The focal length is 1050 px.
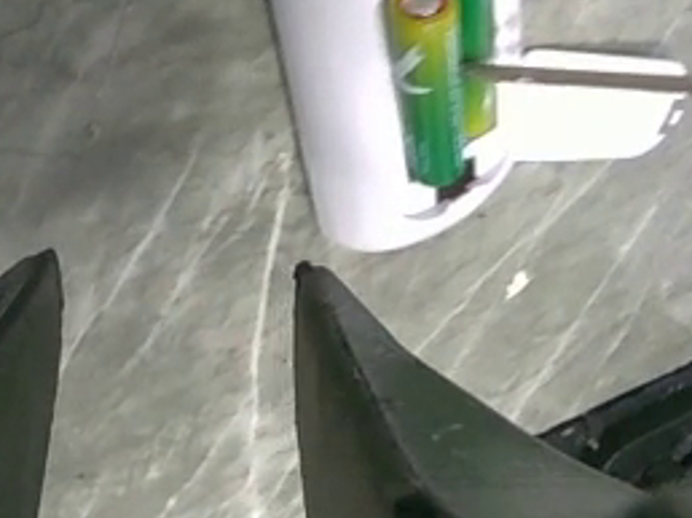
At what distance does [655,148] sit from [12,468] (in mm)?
226

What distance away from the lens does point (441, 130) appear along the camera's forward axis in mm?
183

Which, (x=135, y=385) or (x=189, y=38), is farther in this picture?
(x=135, y=385)

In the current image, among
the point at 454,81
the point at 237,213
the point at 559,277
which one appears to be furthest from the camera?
the point at 559,277

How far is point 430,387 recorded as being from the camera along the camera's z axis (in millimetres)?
101

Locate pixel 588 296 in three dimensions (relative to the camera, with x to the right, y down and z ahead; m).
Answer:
(0.071, 0.010, 0.323)

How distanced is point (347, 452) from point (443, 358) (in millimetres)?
193

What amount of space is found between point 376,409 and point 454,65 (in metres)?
0.09

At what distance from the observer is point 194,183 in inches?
7.27

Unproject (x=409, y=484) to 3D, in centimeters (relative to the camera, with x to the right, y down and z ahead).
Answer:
(0.4, 1.5, 7.6)

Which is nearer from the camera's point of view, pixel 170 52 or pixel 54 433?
pixel 170 52

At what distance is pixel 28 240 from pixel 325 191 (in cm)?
5.7

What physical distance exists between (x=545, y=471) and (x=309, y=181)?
0.403 ft

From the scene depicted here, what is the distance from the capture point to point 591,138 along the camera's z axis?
25.8cm

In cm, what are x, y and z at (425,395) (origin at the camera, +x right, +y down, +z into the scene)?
(0.7, 1.2, 9.9)

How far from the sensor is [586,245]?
11.90 inches

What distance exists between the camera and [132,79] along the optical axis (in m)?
0.16

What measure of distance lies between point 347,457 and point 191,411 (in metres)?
0.14

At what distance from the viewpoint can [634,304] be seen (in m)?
0.35

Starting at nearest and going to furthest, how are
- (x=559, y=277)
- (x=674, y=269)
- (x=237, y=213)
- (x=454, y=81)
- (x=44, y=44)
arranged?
(x=44, y=44) < (x=454, y=81) < (x=237, y=213) < (x=559, y=277) < (x=674, y=269)

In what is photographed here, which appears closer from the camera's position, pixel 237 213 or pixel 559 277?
pixel 237 213

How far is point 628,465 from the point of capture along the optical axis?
0.41m

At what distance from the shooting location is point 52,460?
0.663ft
